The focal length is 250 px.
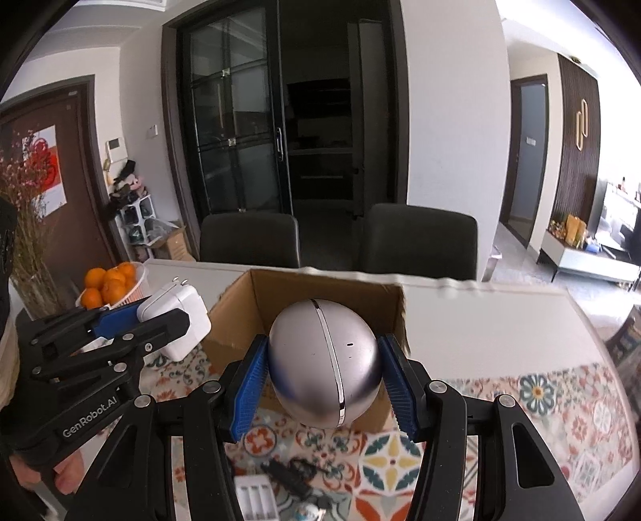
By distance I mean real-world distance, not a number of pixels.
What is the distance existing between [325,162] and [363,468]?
3.301 metres

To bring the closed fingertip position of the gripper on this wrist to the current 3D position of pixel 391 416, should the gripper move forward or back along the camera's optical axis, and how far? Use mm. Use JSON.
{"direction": "forward", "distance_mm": 178}

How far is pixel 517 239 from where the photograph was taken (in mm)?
2408

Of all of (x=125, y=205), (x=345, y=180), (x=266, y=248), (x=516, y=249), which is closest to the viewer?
(x=266, y=248)

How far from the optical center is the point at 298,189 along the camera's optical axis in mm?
3281

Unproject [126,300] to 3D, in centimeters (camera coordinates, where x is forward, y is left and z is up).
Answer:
(45.7, 47.9, -5.9)

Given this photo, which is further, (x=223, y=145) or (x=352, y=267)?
(x=352, y=267)

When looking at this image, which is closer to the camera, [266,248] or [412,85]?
[266,248]

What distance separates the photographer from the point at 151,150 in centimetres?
134.9

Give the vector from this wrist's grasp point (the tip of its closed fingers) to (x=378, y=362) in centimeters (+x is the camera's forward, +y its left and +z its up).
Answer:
(-2.8, -2.3, -0.1)

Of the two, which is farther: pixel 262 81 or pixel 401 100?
pixel 262 81

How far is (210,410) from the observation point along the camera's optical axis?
0.061 meters

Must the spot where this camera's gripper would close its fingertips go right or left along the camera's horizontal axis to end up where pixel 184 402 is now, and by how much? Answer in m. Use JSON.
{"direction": "left", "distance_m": 0.046}

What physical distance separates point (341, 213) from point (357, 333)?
3017 mm

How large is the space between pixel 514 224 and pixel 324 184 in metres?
2.816

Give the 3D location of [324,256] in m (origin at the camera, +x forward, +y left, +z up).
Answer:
(2.146, -0.005, 0.172)

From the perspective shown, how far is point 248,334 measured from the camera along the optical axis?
386 millimetres

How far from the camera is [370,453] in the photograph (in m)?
0.263

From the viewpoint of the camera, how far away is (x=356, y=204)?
1620 millimetres

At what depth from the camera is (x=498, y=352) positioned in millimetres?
371

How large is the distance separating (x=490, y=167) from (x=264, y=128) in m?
1.359

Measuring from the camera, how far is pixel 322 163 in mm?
3052

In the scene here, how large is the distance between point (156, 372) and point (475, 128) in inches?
63.21

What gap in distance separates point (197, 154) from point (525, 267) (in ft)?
10.118

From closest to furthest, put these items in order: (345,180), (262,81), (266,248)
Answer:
(266,248) → (262,81) → (345,180)

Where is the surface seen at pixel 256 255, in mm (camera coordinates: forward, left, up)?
(713, 200, 60)

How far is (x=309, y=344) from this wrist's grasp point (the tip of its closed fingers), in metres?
0.032
